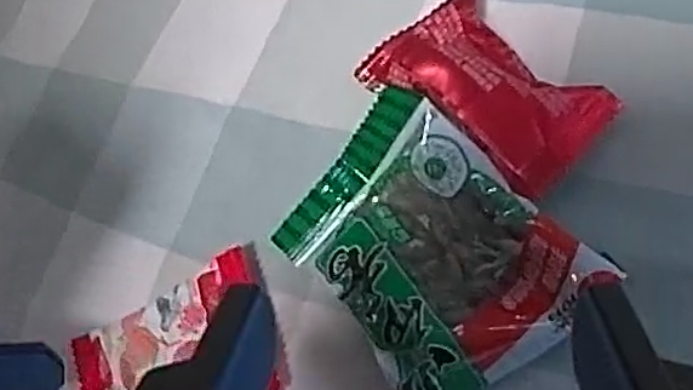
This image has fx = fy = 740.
- Hey, quick question: would the green packet at [454, 274] be too wide for the gripper if the fingers open to 3 cm?
- yes
- To reach the green packet at [454, 274], which vertical direction in the picture must the red foil packet at [536, 126] travel?
- down
- Determine whether the red foil packet at [536, 126] must move left or right to become horizontally centred in the image.
- left
